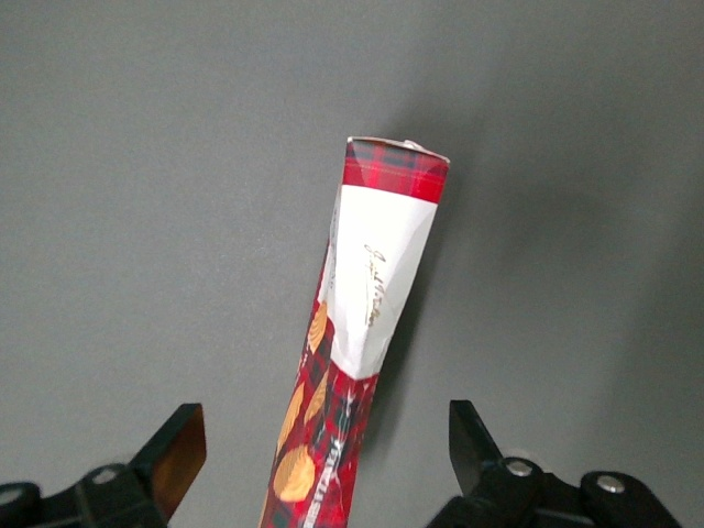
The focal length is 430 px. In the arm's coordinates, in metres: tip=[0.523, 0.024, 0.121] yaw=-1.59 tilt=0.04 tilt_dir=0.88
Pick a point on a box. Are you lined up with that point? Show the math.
Box: pixel (370, 275)
Where the gripper would land: (325, 395)
Offset right in the image ~ 0.018 m
Offset up in the image ~ 0.050 m
Image right, in the arm's axes = (cos(yaw), sin(yaw)) = (cos(-1.59), sin(-1.59)) = (-0.019, -1.000)
Image up, in the arm's axes = (-sin(yaw), cos(yaw)) = (1.000, -0.019)
Move = offset right * image right + offset up * image up = 0.018 * (-0.019, -1.000) + 0.050 * (1.000, -0.019) = (0.050, -0.019) m
New position = tip + move = (0.523, 0.024) + (0.050, -0.019) = (0.573, 0.005) m
Length of the move = sqrt(0.050**2 + (-0.019)**2) = 0.053 m
Lined up (within 0.02 m)? 0.053 >= 0.02, so no
